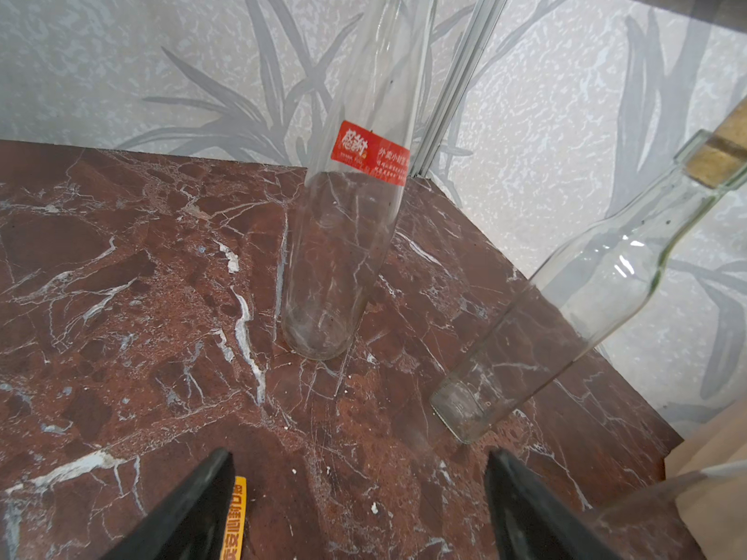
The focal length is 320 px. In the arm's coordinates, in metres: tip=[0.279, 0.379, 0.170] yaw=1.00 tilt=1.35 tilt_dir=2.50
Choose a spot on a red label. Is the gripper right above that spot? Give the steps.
Red label: at (369, 153)
Where the gripper would land: below the picture
Gap right in the picture ≈ -0.006 m
Gap up in the picture ≈ 0.142 m
Picture right, in the arm's axes = (cos(yaw), sin(yaw)) = (cos(1.00), sin(1.00)) = (0.540, 0.841)
Picture up, in the arm's axes = (-sin(yaw), cos(yaw)) = (-0.841, 0.540)
Move = gap right × picture right + gap up × picture up = -0.006 × (0.540, 0.841) + 0.142 × (-0.841, 0.540) = (-0.123, 0.072) m
New position = tip + move = (0.279, 0.379) + (-0.123, 0.072) = (0.156, 0.451) m
Length of the move = √((-0.123)² + 0.072²) = 0.143 m
Lined up (within 0.02 m)? 0.143 ≥ 0.02, so no
